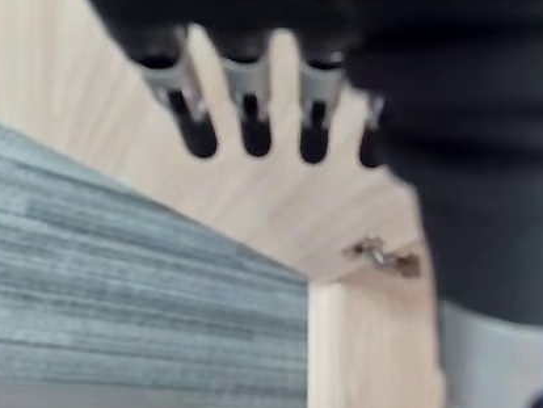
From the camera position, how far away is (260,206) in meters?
0.431

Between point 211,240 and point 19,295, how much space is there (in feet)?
0.718

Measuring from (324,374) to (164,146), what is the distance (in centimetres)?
34.3

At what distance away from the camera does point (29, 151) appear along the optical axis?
1.600ft

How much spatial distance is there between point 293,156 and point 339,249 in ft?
0.518

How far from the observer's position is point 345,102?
298mm

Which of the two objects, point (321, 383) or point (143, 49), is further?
point (321, 383)

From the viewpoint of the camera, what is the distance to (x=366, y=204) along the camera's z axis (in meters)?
0.387

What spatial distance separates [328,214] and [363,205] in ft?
0.138

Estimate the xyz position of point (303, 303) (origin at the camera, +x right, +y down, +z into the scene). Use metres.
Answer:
(0.047, 0.147, 0.574)

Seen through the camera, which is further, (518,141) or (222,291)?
(222,291)

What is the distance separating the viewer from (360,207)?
39.5 cm

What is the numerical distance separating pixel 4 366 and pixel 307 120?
1.326 feet

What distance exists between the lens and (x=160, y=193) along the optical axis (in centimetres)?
45.8

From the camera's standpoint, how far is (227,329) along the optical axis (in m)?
0.502

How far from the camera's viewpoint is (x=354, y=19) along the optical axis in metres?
0.048

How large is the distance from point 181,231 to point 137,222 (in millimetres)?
54

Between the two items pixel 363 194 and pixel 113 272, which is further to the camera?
pixel 113 272

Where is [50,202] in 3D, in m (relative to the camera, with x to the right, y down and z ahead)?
(-0.244, 0.000, 0.472)

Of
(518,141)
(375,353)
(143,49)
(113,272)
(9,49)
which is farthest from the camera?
(375,353)

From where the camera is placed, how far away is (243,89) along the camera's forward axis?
0.152m

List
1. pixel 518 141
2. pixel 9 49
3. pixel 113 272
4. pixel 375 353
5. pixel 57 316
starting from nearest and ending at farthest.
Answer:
pixel 518 141 < pixel 9 49 < pixel 57 316 < pixel 113 272 < pixel 375 353

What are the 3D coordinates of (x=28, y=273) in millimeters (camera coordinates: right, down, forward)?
(-249, 73, 431)
